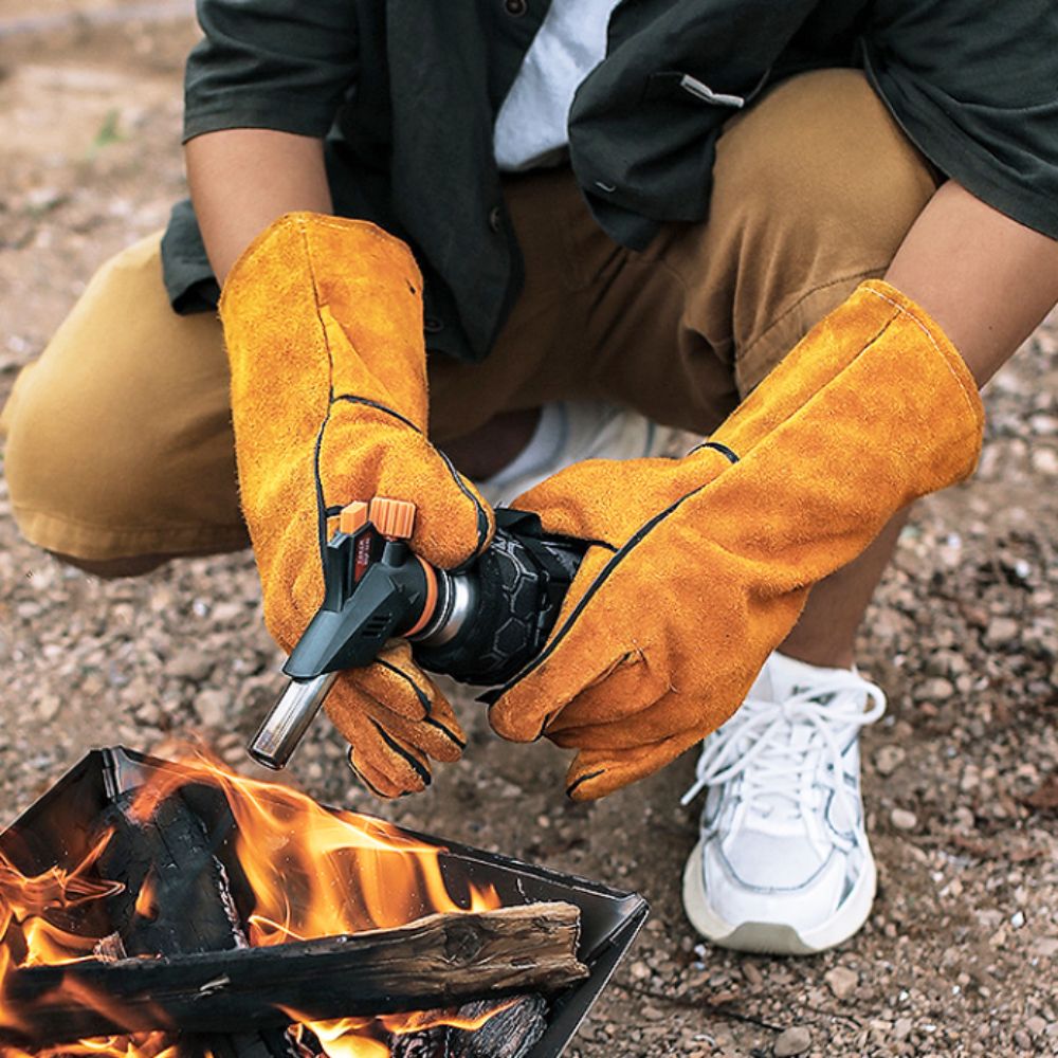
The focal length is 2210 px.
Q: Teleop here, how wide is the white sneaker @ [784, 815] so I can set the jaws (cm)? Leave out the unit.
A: 10.7
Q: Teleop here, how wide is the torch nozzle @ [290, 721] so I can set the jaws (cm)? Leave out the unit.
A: 1.9
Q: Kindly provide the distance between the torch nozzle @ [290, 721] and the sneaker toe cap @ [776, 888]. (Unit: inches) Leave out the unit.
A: 15.3
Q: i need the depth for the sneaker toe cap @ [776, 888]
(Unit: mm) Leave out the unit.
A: 1282
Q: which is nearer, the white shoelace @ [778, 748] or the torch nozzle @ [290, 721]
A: torch nozzle
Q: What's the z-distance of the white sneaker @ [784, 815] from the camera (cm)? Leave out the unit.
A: 131.2
